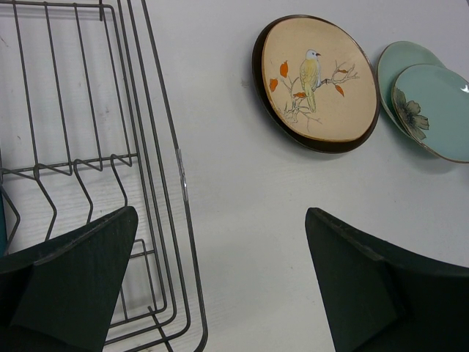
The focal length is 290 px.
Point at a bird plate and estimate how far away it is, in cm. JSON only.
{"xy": [315, 73], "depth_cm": 43.0}
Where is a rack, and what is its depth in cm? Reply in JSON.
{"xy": [157, 147], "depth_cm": 34.9}
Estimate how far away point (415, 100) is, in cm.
49.3
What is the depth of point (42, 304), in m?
0.076
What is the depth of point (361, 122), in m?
0.428
